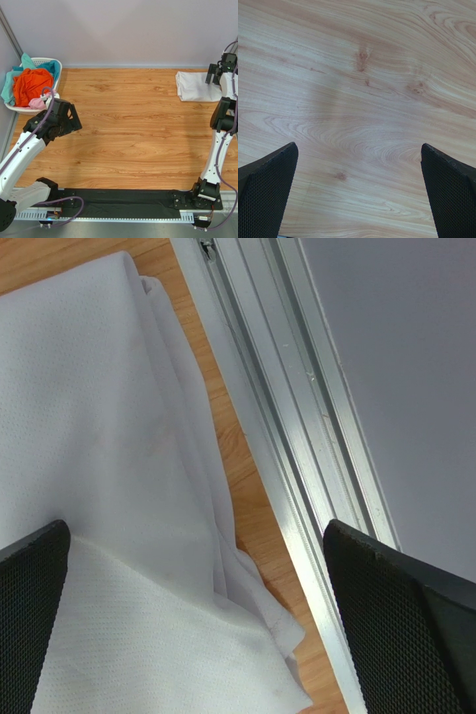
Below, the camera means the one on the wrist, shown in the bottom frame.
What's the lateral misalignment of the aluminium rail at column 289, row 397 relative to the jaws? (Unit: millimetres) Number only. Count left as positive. -39
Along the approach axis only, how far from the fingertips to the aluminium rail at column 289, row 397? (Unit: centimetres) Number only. 5.9
